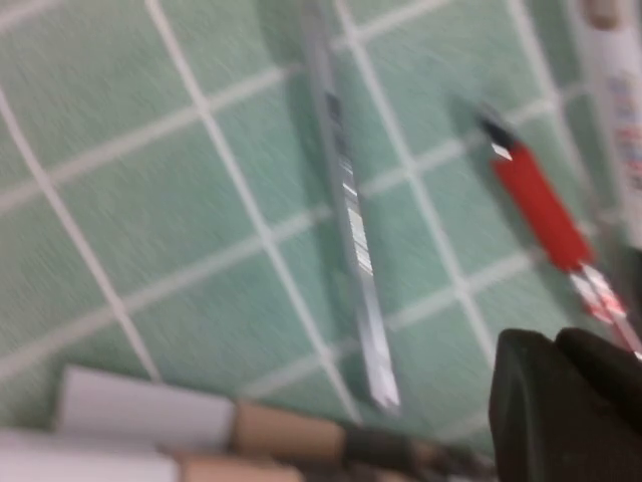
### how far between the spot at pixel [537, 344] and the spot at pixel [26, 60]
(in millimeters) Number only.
142

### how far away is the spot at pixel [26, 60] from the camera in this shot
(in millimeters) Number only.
160

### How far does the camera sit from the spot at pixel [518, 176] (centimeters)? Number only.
17.1

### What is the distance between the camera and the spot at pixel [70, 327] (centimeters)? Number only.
16.8

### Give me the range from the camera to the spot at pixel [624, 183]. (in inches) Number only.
6.8

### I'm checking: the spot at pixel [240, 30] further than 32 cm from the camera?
No

